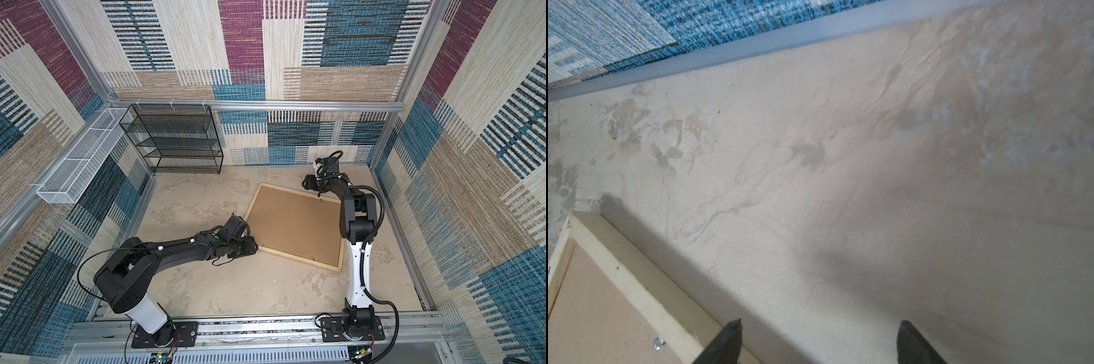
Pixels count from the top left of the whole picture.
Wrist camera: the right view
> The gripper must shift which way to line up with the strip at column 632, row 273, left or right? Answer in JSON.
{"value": "left"}
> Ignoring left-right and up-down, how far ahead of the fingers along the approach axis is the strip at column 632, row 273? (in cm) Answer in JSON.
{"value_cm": 6.0}
